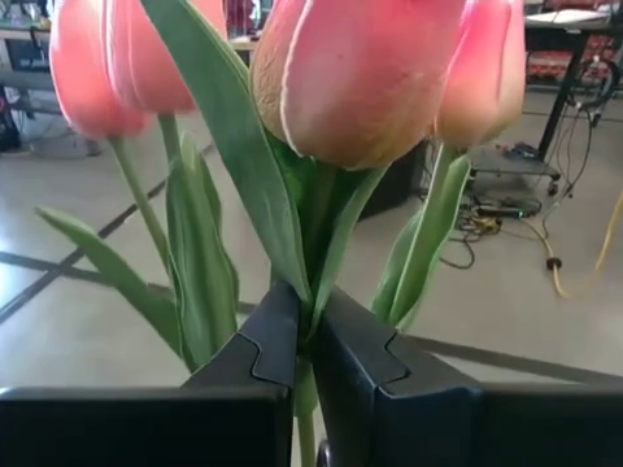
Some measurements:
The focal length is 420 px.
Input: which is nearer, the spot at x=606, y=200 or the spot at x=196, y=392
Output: spot at x=196, y=392
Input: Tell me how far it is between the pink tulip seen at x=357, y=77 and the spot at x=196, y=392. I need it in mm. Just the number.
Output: 62
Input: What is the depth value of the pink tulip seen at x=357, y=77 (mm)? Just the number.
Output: 77
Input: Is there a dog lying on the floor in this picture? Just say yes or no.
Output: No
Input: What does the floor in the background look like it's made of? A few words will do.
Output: Smooth, pale concrete or tile
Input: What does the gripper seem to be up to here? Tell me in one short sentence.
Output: It seems to be grasping a tulip by its stem.
